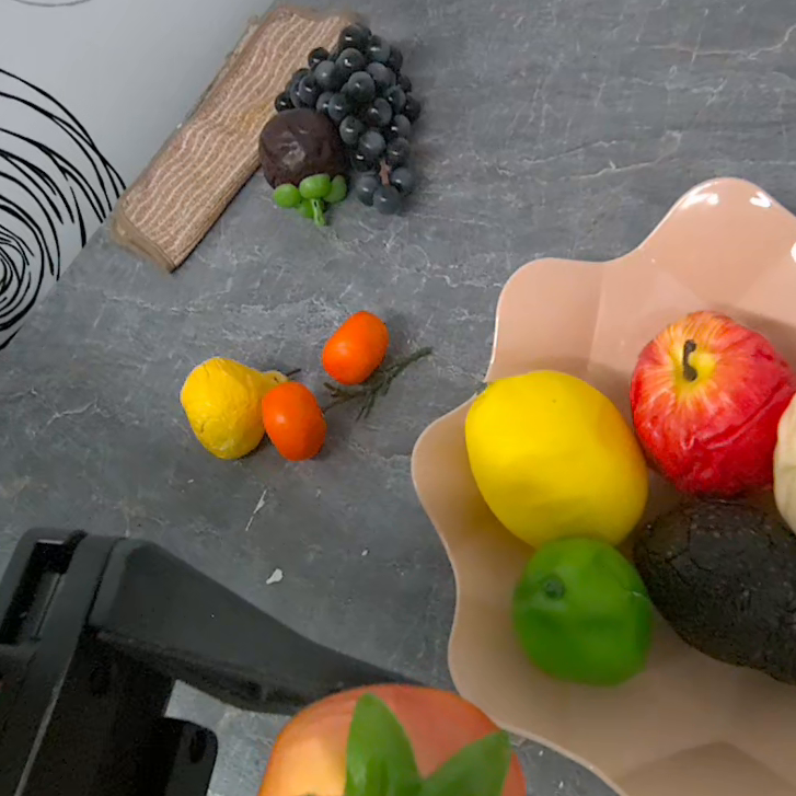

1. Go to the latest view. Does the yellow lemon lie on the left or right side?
right
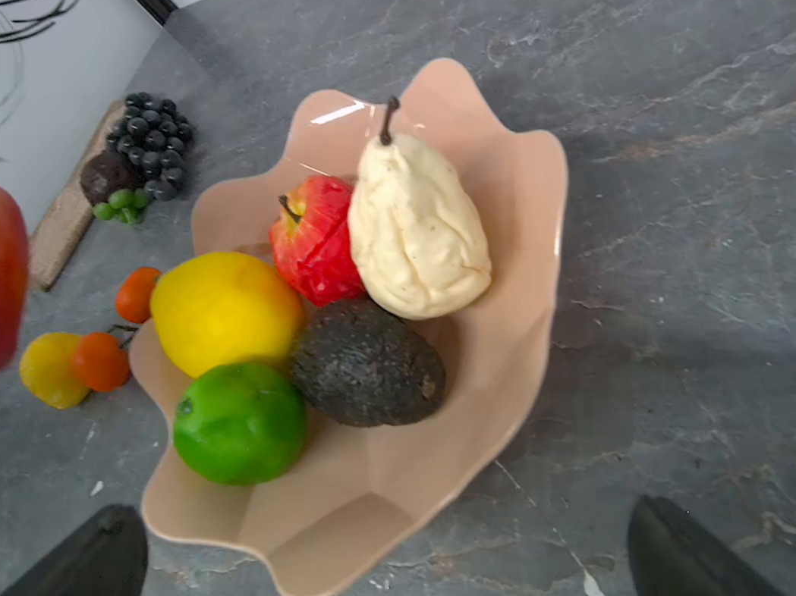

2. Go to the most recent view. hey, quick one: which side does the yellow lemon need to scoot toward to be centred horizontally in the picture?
right
